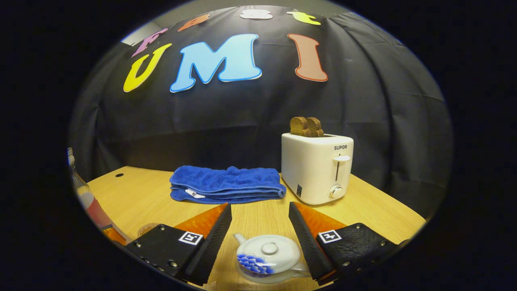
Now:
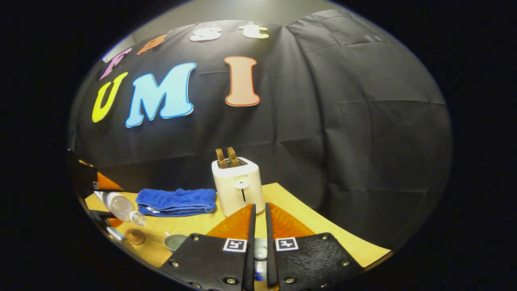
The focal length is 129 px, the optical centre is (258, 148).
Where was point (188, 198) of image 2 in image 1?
[246, 178]
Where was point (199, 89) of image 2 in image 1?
[265, 57]
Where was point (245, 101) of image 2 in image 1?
[315, 75]
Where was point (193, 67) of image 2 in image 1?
[255, 37]
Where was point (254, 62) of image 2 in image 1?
[316, 43]
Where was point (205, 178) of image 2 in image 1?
[265, 155]
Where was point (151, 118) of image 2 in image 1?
[206, 81]
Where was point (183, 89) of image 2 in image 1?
[247, 54]
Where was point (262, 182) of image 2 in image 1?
hidden
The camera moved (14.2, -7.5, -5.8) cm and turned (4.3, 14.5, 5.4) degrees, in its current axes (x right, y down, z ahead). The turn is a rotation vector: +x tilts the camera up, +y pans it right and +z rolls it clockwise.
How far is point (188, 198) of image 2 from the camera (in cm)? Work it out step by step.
Match in image 1: (246, 178)
Lens distortion: too large to triangulate
Estimated depth ≈ 37.9 cm
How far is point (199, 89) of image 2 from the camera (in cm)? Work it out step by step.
Match in image 1: (265, 57)
Lens distortion: too large to triangulate
Estimated depth ≈ 45.0 cm
